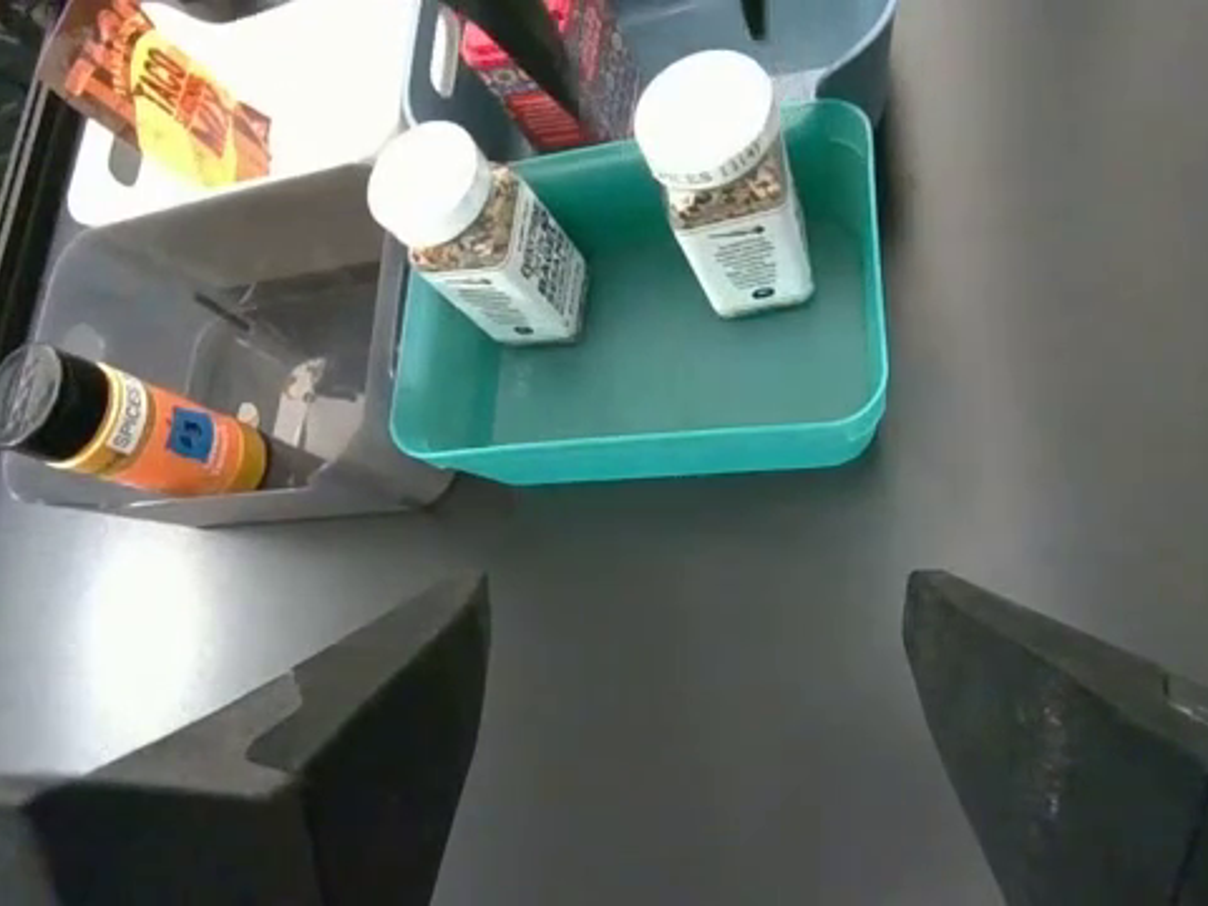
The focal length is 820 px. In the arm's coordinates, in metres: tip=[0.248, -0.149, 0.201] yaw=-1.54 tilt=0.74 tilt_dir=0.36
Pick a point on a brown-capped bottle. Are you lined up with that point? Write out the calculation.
Brown-capped bottle: at (119, 426)
Going straight down, the gripper lands at: (819, 698)
Gap right in the image ≈ -0.271 m
Gap up in the image ≈ 0.109 m
Image right, in the arm's axes = (cos(yaw), sin(yaw)) = (cos(-1.54), sin(-1.54)) = (0.031, -1.000)
Image up, in the arm's axes = (-sin(yaw), cos(yaw)) = (1.000, 0.031)
Move = gap right · image right + gap up · image up = -0.271 · (0.031, -1.000) + 0.109 · (1.000, 0.031) = (0.101, 0.274) m
Target = tip + move = (0.248, -0.149) + (0.101, 0.274) = (0.349, 0.125) m
Distance to move = √(0.101² + 0.274²) = 0.292 m
Lined up (within 0.02 m)? 0.292 ≥ 0.02, so no
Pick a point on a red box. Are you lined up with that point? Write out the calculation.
Red box: at (597, 71)
Going straight down, the gripper lands at: (819, 698)
Gap right in the image ≈ -0.073 m
Gap up in the image ≈ 0.271 m
Image right, in the arm's axes = (cos(yaw), sin(yaw)) = (cos(-1.54), sin(-1.54)) = (0.031, -1.000)
Image up, in the arm's axes = (-sin(yaw), cos(yaw)) = (1.000, 0.031)
Move = gap right · image right + gap up · image up = -0.073 · (0.031, -1.000) + 0.271 · (1.000, 0.031) = (0.269, 0.081) m
Target = tip + move = (0.248, -0.149) + (0.269, 0.081) = (0.517, -0.068) m
Distance to move = √(0.269² + 0.081²) = 0.281 m
Lined up (within 0.02 m)? 0.281 ≥ 0.02, so no
